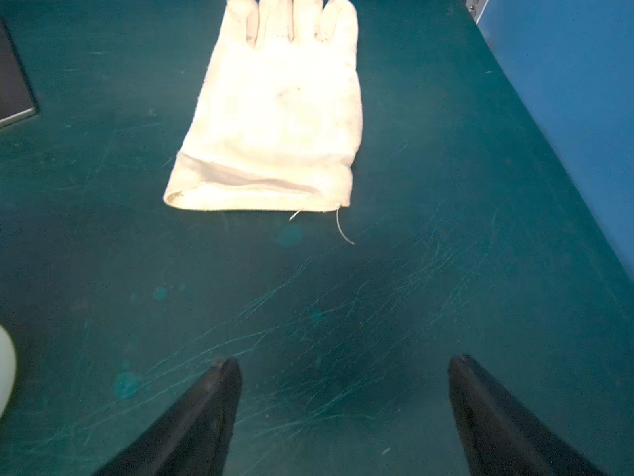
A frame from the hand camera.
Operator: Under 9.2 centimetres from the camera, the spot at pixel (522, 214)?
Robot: nope
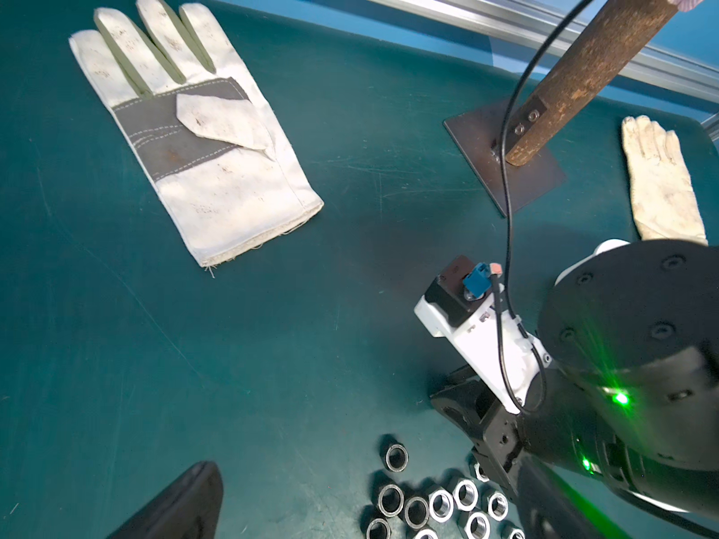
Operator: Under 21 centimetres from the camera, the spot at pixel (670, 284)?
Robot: yep
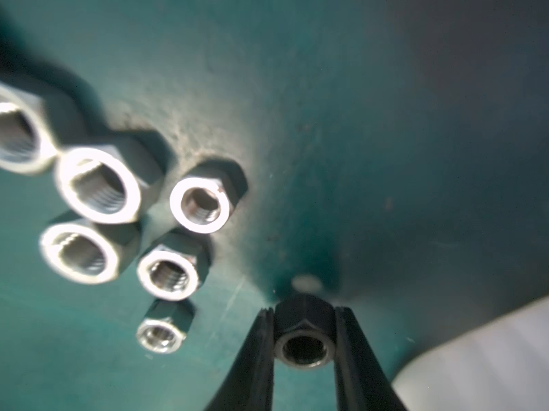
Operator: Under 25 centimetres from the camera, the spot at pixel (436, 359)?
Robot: yep
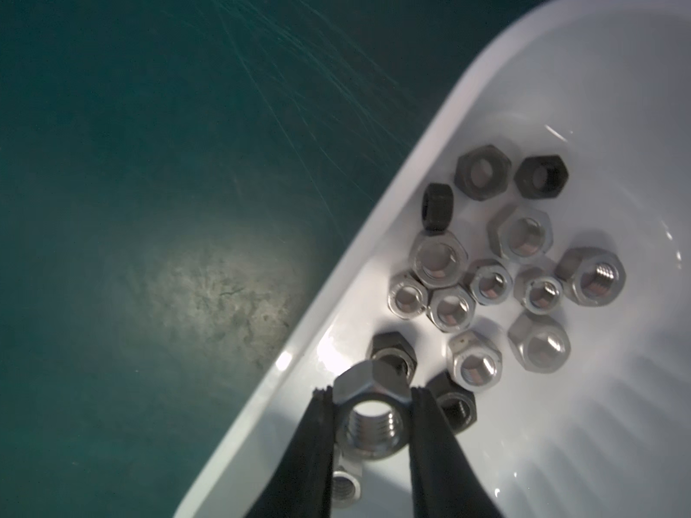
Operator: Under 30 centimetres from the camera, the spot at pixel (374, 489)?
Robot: yep
